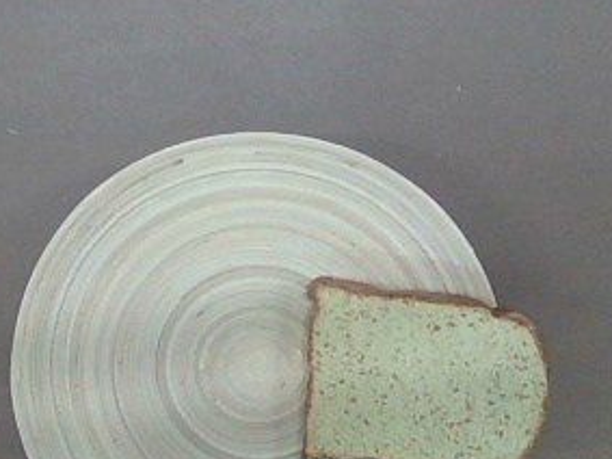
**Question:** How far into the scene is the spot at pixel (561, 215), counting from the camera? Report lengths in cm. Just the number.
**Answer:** 54.9

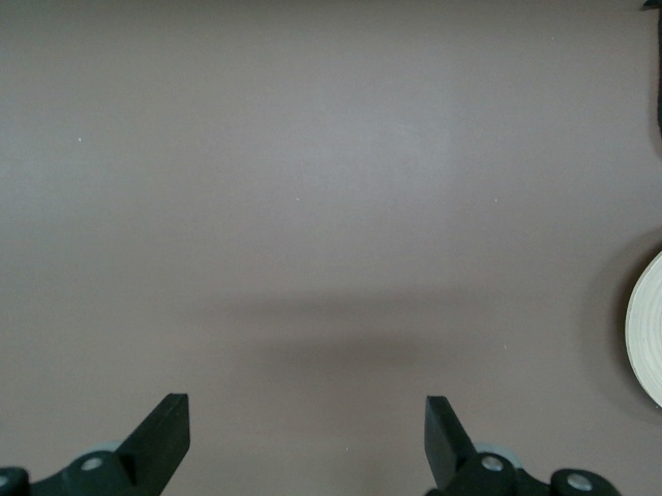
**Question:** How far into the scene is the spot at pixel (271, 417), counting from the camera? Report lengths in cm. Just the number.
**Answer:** 61.6

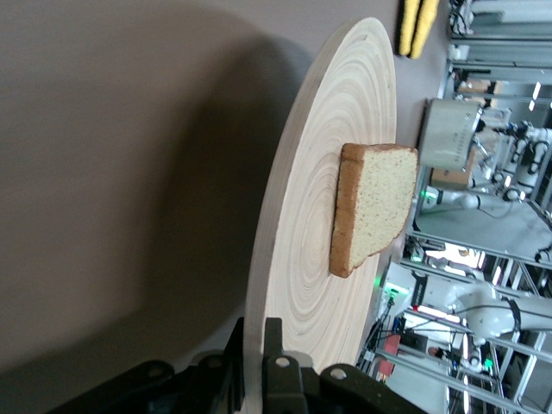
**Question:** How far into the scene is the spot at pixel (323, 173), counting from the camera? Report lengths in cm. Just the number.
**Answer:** 23.8

